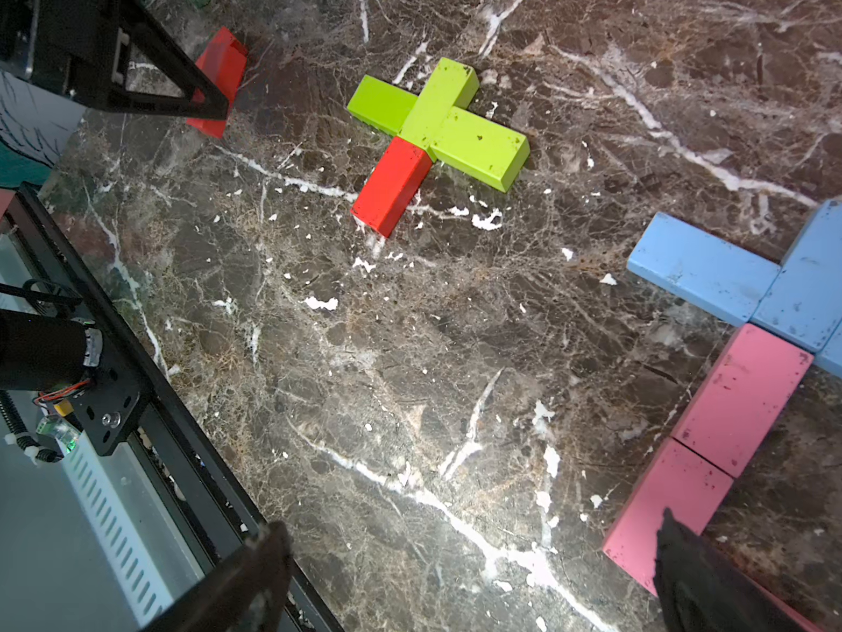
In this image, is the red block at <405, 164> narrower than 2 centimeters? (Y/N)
N.
